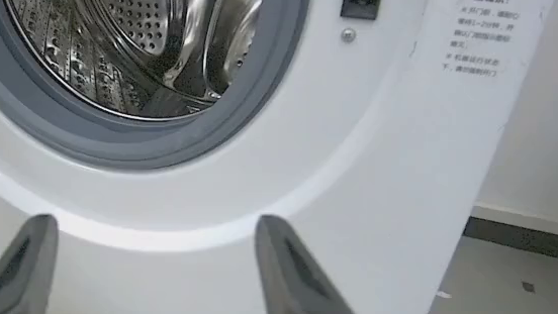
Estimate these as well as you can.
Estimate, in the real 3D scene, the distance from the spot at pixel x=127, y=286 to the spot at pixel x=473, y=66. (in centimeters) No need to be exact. Estimated: 36 cm.
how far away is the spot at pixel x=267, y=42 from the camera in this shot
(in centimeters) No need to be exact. 36 cm or so.
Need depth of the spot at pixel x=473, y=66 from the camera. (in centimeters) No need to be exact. It's about 33 cm away.
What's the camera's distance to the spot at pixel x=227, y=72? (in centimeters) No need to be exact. The depth is 77 cm.
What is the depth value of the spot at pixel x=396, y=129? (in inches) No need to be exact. 14 in or so.
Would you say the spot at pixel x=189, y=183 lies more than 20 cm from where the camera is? Yep
